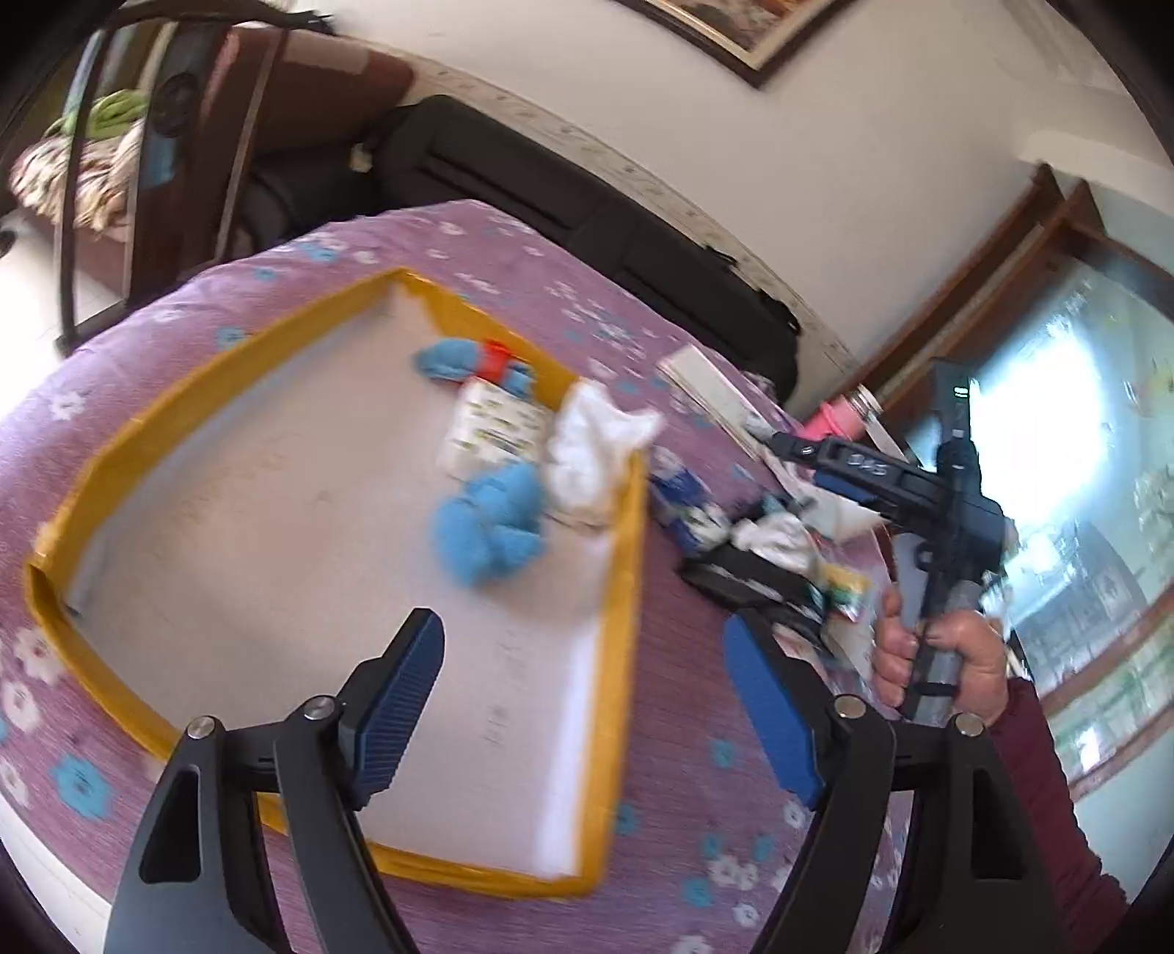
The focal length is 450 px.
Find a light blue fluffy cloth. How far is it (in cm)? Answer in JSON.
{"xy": [489, 525], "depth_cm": 20.3}
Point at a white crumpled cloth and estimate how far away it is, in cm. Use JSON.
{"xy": [595, 448], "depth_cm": 29.6}
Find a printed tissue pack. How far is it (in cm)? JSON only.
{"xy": [496, 430], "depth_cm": 26.0}
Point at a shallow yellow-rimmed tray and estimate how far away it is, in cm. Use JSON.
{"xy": [624, 588], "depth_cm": 22.9}
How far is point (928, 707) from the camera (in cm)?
17.5
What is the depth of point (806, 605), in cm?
30.0
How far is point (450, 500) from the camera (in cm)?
23.8
